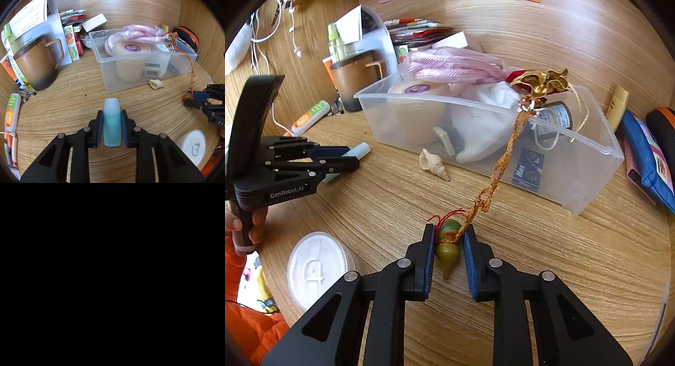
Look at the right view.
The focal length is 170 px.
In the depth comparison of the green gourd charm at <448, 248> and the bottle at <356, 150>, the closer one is the green gourd charm.
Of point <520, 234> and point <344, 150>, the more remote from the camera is point <344, 150>.
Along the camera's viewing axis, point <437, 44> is 24.1 centimetres out.
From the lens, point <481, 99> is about 14.3 centimetres away.
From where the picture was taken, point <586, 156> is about 8.7 centimetres away.
